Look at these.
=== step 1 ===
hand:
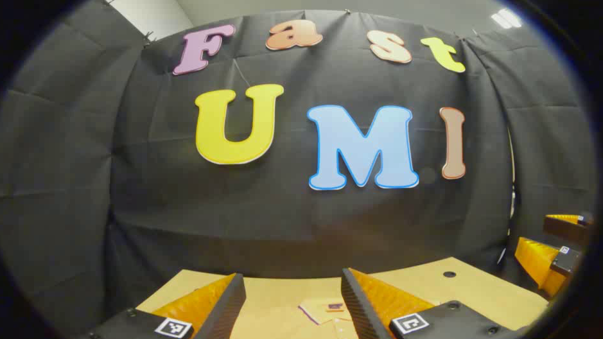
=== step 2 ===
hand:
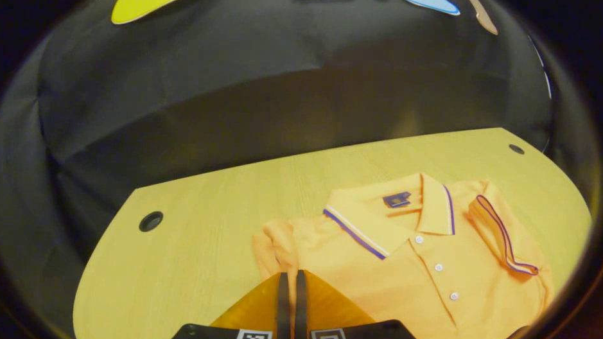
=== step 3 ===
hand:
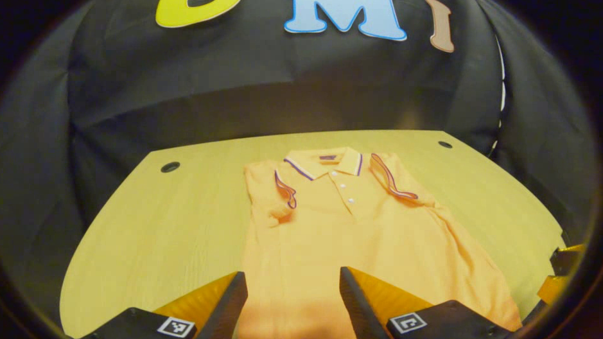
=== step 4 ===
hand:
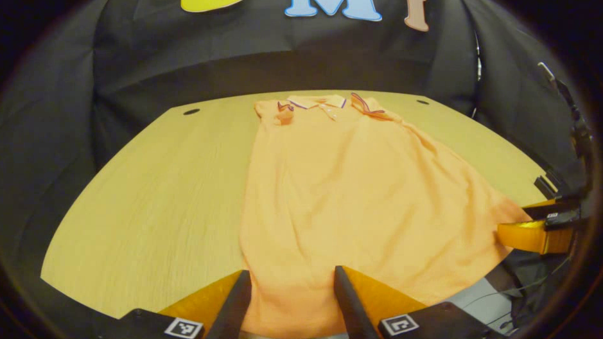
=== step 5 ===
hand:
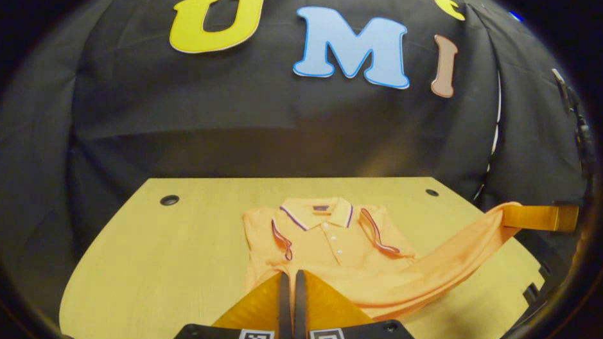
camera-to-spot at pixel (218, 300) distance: 24.0 cm
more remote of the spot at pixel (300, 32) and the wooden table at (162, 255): the spot at pixel (300, 32)
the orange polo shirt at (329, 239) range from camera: 40.7 cm
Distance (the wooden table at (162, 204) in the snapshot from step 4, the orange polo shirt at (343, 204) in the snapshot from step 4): 24.4 cm
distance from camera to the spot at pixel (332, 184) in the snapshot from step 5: 68.0 cm
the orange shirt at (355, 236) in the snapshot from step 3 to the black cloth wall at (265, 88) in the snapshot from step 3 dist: 50.9 cm
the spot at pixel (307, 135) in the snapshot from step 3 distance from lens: 65.2 cm
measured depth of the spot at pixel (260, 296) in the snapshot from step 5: 9.7 cm
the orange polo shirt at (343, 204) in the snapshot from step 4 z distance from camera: 24.3 cm
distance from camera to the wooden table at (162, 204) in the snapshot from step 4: 23.6 cm
